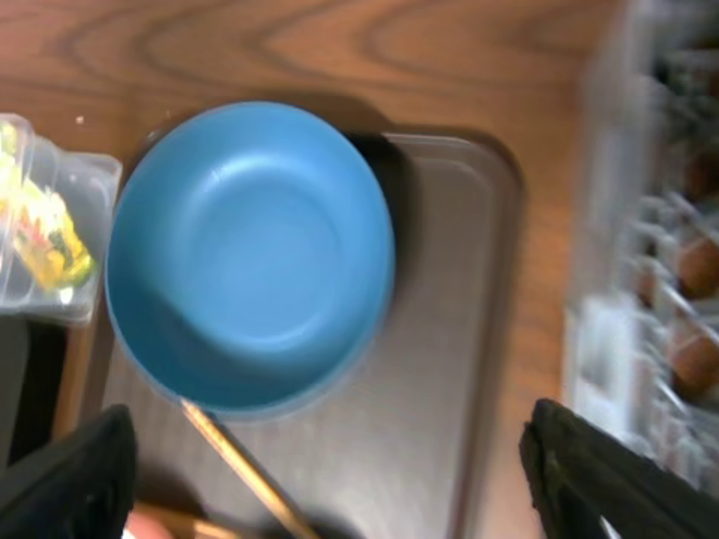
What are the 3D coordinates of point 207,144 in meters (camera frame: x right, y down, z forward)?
(-0.108, -0.089, 0.338)

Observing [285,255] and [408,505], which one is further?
[285,255]

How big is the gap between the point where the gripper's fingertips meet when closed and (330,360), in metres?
0.21

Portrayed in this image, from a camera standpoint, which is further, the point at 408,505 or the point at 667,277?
the point at 408,505

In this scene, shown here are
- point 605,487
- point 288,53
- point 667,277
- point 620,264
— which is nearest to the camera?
point 605,487

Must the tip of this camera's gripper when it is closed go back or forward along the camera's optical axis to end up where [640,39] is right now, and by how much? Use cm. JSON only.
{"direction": "forward", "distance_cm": 12.7}

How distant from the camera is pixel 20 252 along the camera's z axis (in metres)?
0.31

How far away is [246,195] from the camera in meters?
0.36

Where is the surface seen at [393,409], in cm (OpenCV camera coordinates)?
(2.1, 9.1, 32.1)

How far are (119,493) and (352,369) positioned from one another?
0.25m

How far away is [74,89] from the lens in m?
0.42

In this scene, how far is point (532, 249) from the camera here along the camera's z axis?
0.31 metres

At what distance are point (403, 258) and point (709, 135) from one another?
0.614 ft

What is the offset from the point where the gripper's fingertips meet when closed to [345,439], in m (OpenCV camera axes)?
(-0.002, 0.079, 0.231)

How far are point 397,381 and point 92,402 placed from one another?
0.801 ft

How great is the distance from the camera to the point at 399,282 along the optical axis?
1.084ft

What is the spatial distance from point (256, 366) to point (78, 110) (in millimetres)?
288

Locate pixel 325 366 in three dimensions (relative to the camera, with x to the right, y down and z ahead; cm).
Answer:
(-2.2, 6.0, 30.2)

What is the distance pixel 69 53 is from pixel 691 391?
1.784 ft

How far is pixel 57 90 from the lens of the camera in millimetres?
425

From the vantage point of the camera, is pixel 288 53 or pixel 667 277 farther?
pixel 288 53

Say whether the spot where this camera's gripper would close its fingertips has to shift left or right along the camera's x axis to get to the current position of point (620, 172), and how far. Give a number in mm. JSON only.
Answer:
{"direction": "right", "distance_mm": 126}

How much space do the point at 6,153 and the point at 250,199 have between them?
0.23 metres

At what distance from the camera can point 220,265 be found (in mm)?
359

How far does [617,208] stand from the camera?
0.23 metres

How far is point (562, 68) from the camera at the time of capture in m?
0.33

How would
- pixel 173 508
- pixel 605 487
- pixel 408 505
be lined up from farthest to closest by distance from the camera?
pixel 173 508
pixel 408 505
pixel 605 487
